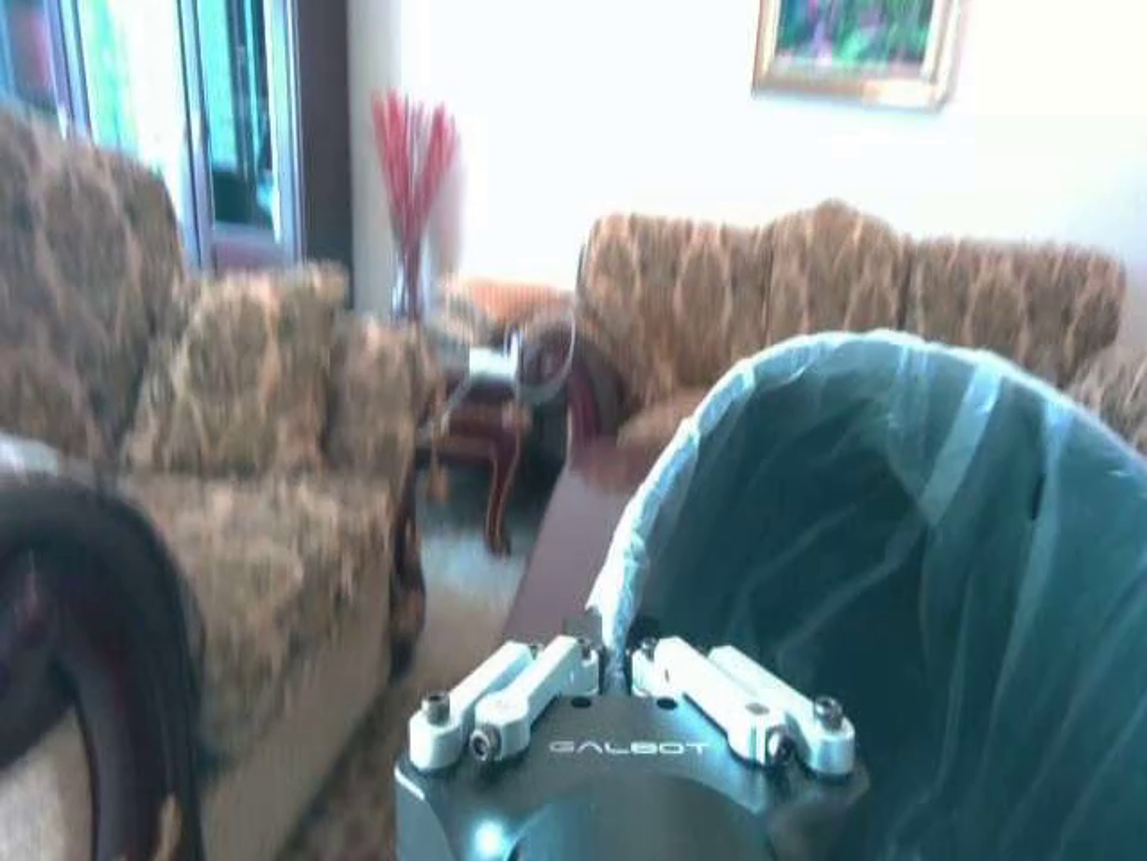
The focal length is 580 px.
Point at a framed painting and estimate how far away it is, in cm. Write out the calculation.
Location: (873, 52)
Opposite edges: (757, 54), (954, 54)
Span in pixels = 954 - 757 = 197 px
True span: about 78.8 cm
Distance = focal length * true span / span in pixels = 580 * 78.8 / 197 = 232.0 cm
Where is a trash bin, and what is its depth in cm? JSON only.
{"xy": [882, 512], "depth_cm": 24.4}
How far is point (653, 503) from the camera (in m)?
0.201
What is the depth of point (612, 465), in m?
1.280
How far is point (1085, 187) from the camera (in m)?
2.410
